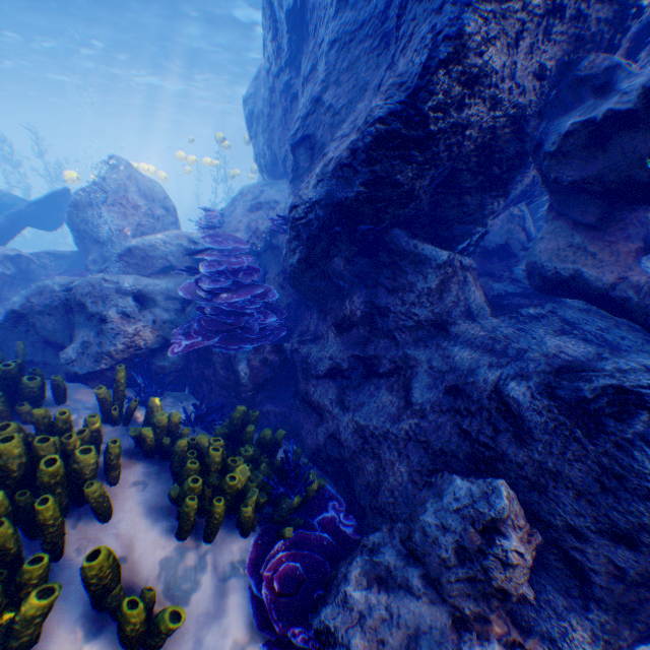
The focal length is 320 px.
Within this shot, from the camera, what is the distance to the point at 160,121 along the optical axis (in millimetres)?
39312

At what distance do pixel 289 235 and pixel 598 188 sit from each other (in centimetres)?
328

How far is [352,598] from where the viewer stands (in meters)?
2.45

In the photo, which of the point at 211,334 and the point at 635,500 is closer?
the point at 635,500

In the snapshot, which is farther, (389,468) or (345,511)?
(345,511)

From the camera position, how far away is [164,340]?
548cm

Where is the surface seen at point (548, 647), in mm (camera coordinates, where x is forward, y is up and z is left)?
(2445, -2426, -1685)

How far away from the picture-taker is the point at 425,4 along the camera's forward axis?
9.82 ft

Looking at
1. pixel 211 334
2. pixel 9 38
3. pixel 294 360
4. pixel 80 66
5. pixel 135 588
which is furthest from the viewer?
pixel 80 66

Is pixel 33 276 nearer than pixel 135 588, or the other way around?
pixel 135 588

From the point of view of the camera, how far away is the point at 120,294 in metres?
5.44

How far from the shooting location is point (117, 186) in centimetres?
888

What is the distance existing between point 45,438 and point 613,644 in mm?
4816

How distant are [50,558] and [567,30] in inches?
236

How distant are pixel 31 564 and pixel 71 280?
4.62 m

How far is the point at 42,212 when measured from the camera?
38.5 ft

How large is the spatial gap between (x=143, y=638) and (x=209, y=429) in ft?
7.88

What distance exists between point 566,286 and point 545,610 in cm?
309

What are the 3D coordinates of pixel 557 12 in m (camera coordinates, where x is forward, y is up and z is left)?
(2.88, 2.77, -2.06)

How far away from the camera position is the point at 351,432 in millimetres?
4113

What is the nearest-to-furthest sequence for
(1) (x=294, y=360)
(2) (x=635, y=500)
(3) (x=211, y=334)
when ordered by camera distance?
(2) (x=635, y=500), (3) (x=211, y=334), (1) (x=294, y=360)

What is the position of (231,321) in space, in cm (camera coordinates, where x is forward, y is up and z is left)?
(486, 5, 140)

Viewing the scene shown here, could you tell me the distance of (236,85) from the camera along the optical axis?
2586cm
